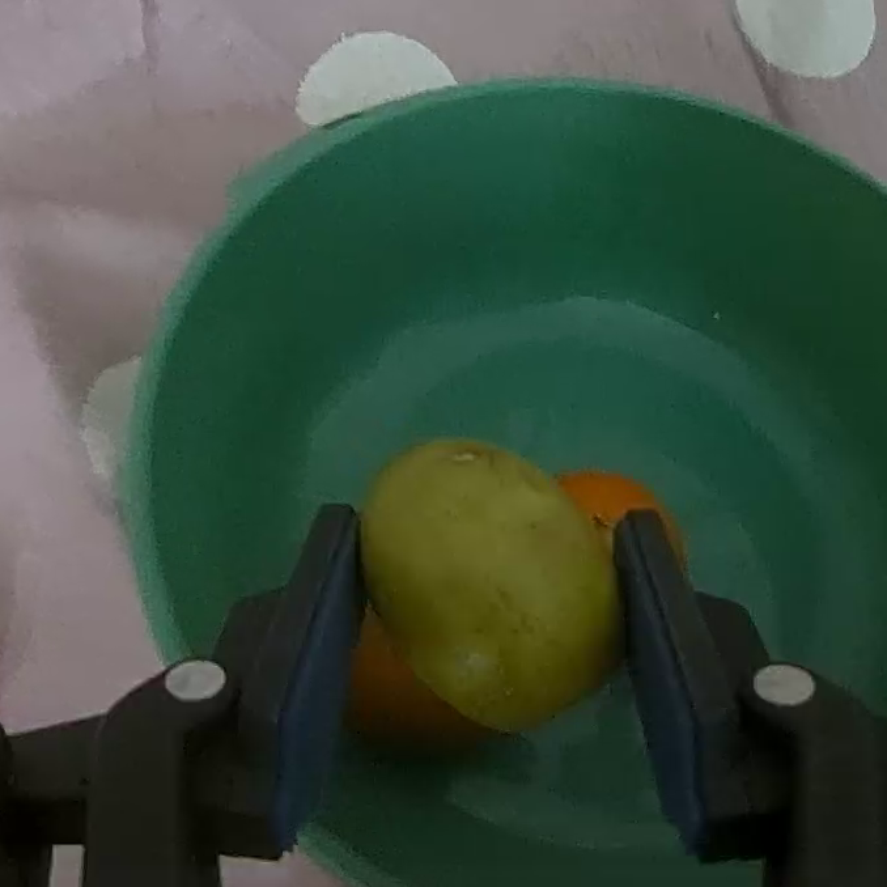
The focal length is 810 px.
Q1. Tell me which of the green bowl located at (x=499, y=104) and the yellow-green oval fruit located at (x=492, y=601) is more distant from the lens.
A1. That would be the green bowl.

Q2. How wide does the yellow-green oval fruit located at (x=492, y=601) measure? Roughly is fine.
A2. Approximately 3 cm.

